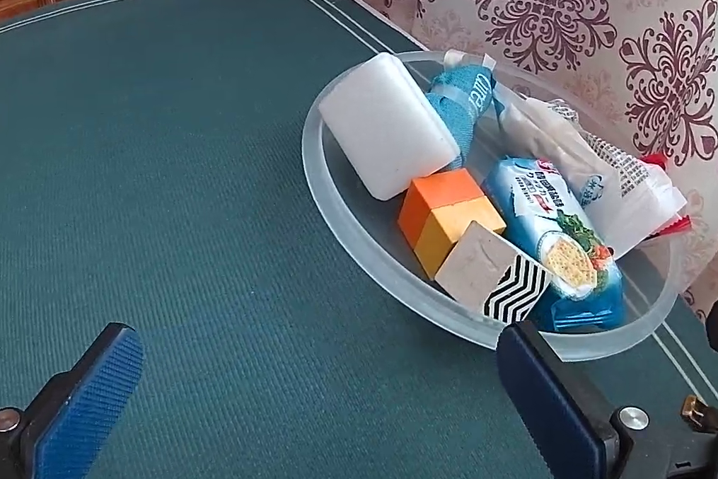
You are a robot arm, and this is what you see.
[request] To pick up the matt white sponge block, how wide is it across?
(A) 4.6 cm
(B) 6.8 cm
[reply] (A) 4.6 cm
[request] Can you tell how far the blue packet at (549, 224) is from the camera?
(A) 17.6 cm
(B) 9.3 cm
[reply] (A) 17.6 cm
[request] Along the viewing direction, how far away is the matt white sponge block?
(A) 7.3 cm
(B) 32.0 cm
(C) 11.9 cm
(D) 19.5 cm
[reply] (D) 19.5 cm
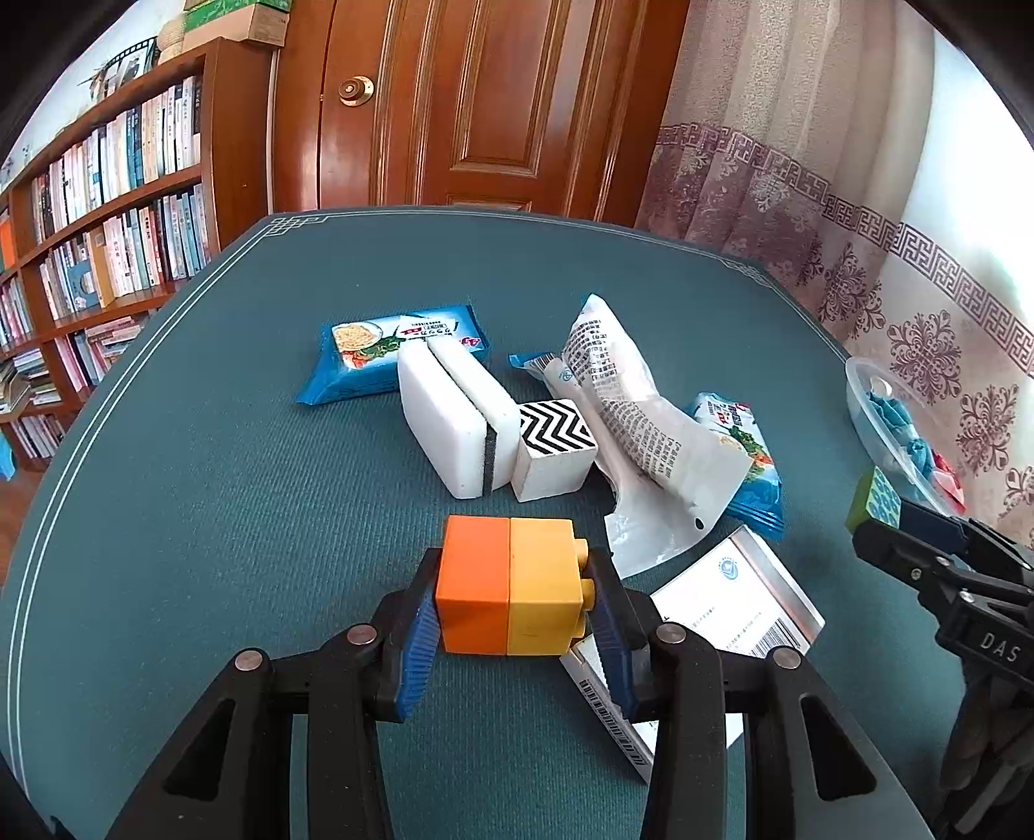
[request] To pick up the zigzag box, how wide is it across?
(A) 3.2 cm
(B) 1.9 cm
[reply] (A) 3.2 cm
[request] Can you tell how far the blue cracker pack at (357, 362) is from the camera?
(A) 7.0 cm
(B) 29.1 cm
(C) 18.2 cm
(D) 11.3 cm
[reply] (C) 18.2 cm
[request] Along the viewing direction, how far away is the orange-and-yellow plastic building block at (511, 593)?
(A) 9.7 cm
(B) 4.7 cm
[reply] (A) 9.7 cm
